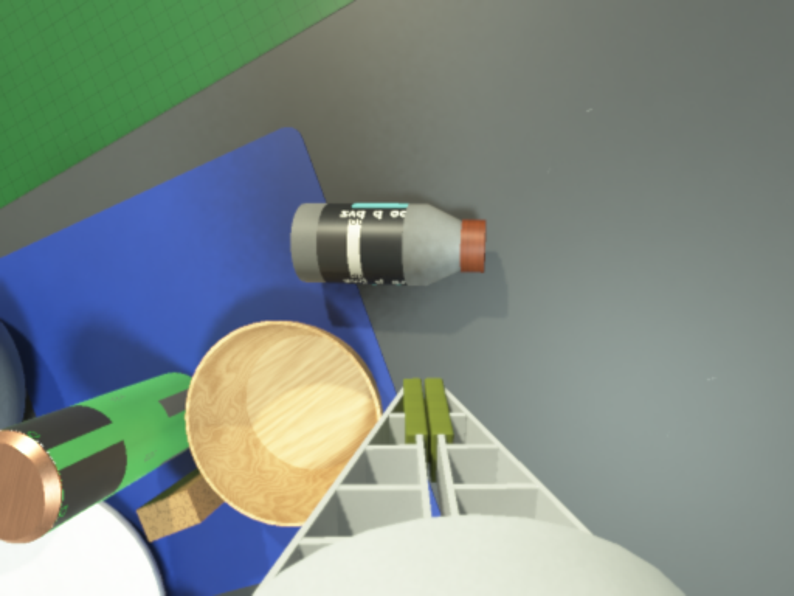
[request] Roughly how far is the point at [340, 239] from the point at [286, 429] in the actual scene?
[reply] 14 centimetres
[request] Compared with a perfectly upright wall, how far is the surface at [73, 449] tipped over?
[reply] 0°
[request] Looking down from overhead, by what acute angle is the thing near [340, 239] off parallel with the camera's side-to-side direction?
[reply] 1°
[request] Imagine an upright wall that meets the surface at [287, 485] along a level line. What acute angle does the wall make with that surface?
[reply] 18°
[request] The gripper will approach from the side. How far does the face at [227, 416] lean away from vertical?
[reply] 18°
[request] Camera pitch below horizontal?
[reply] 78°
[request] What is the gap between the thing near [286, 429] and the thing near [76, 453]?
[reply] 1 centimetre
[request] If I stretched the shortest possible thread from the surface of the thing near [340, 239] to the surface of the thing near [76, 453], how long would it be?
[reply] 11 centimetres
